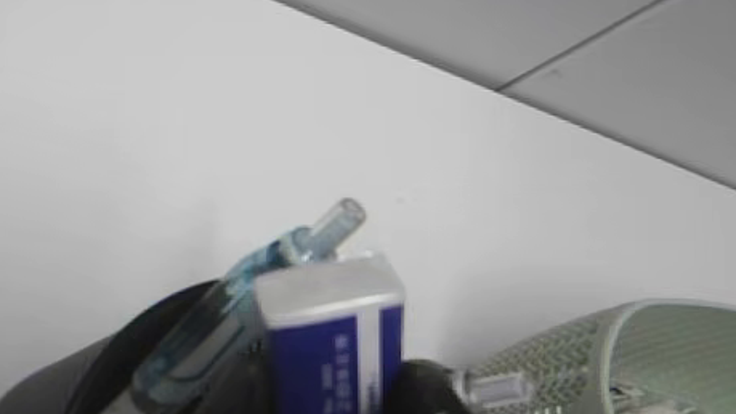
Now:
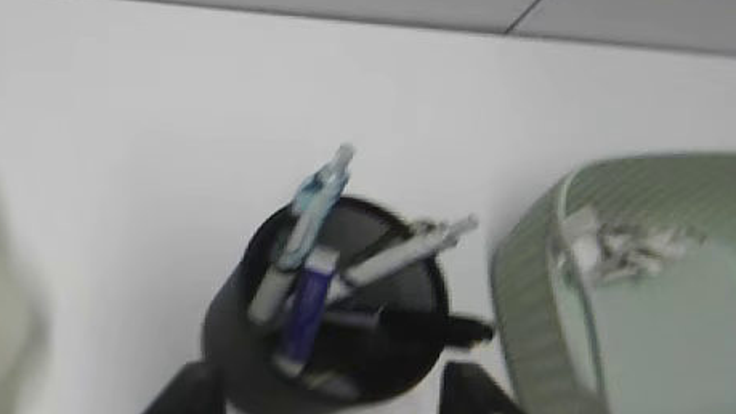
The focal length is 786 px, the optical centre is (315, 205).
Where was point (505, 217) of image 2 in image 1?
[468, 336]
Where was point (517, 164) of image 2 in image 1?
[491, 265]
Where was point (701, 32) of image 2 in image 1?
[713, 151]
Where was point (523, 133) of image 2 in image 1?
[504, 226]
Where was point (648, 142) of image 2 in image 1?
[639, 270]
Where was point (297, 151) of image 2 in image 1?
[204, 178]
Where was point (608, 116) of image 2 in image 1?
[600, 227]
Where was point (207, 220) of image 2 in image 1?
[34, 256]
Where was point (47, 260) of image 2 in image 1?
out of view
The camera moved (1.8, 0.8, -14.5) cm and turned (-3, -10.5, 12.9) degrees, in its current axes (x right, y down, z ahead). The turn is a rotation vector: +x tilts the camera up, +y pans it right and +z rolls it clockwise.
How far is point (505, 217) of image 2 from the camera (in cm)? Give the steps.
Match in image 1: (468, 336)
Lens distortion: small
Corrected for the turn = (468, 336) rotated by (3, 10.5, -12.9) degrees = (645, 245)
Shift in x = 645 - 505 = 140 px
Pixels from centre = 645 - 315 = 330 px
Depth = (focal length × move right - pixels from centre × move ahead) / shift = (786 × 1.8 - 330 × (-14.5)) / 140 = (1414.8 - (-4785)) / 140 = 6199.8 / 140 = 44.3 cm
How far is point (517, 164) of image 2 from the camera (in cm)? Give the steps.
Match in image 1: (491, 265)
Lens distortion: small
Corrected for the turn = (491, 265) rotated by (3, 10.5, -12.9) degrees = (654, 166)
Shift in x = 654 - 517 = 137 px
Pixels from centre = 654 - 315 = 339 px
Depth = (focal length × move right - pixels from centre × move ahead) / shift = (786 × 1.8 - 339 × (-14.5)) / 137 = (1414.8 - (-4915.5)) / 137 = 6330.3 / 137 = 46.2 cm
